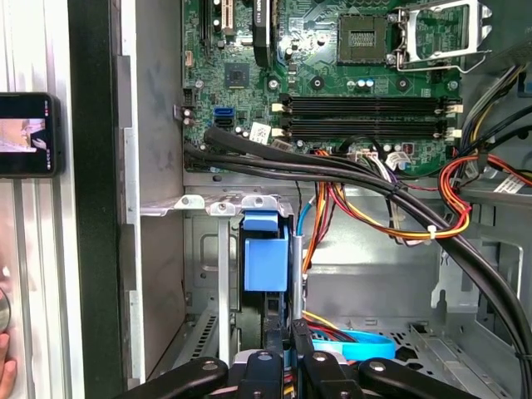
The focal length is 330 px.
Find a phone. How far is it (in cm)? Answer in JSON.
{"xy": [30, 120], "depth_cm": 30.7}
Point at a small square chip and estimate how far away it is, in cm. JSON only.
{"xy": [237, 72], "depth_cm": 29.1}
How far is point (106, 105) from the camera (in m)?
0.143
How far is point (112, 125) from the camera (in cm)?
14.4
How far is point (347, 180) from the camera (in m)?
0.236
